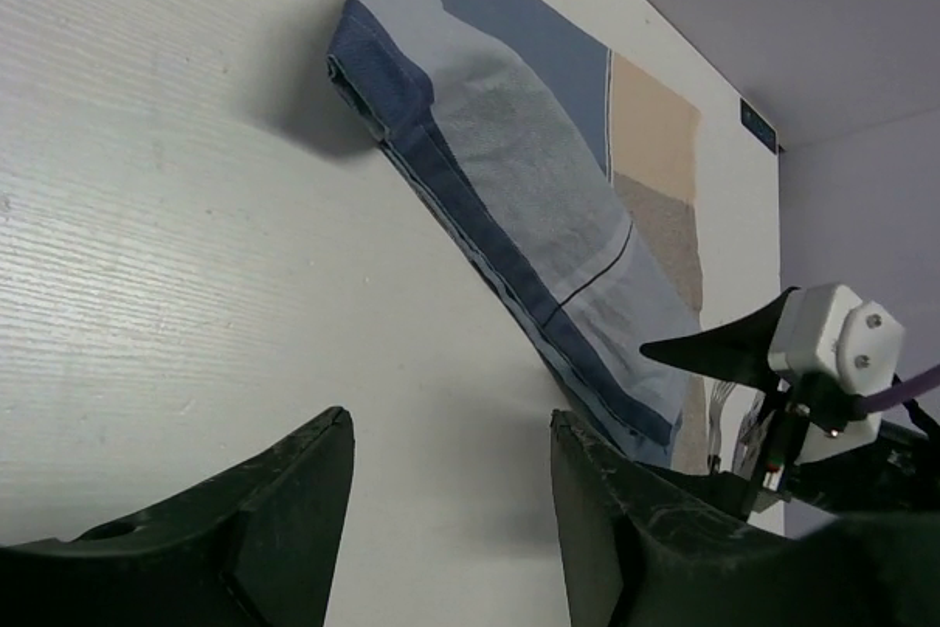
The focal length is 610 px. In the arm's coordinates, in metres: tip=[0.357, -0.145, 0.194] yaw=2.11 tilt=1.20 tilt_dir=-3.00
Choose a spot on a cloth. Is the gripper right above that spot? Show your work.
Cloth: at (506, 155)
Where the gripper would land: (189, 433)
Offset right in the image ≈ 0.174 m
Offset up in the image ≈ 0.181 m
Image right, in the arm's axes = (cos(yaw), sin(yaw)) = (cos(2.11), sin(2.11)) = (-0.513, 0.858)
Image up, in the arm's axes = (-sin(yaw), cos(yaw)) = (-0.858, -0.513)
Move = offset right × image right + offset up × image up = 0.174 × (-0.513, 0.858) + 0.181 × (-0.858, -0.513) = (-0.245, 0.056) m
Goal = tip + move = (0.357, -0.145) + (-0.245, 0.056) = (0.112, -0.089) m
Distance to move = √((-0.245)² + 0.056²) = 0.251 m
Lined up (within 0.02 m)? 0.251 ≥ 0.02, so no
